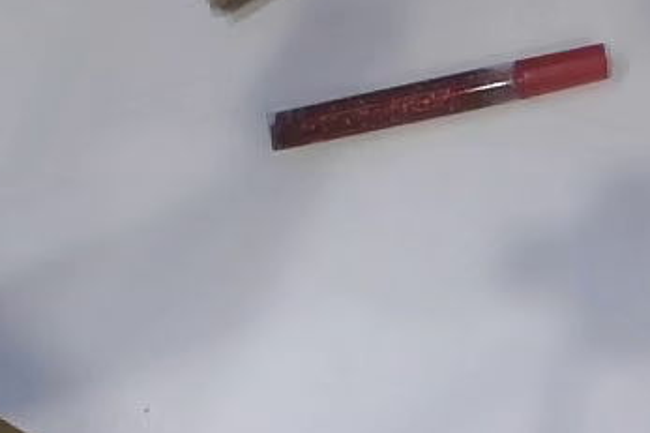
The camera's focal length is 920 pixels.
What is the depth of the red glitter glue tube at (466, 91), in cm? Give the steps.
True span ≈ 13.1 cm
Opposite edges: (270, 133), (607, 61)
Span in pixels = sqrt((607 - 270)^2 + (133 - 61)^2) = 345 px
Distance = focal length * true span / span in pixels = 920 * 13.1 / 345 = 34.9 cm
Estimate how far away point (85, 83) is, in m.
0.390
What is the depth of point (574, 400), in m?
0.333
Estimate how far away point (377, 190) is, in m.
0.356
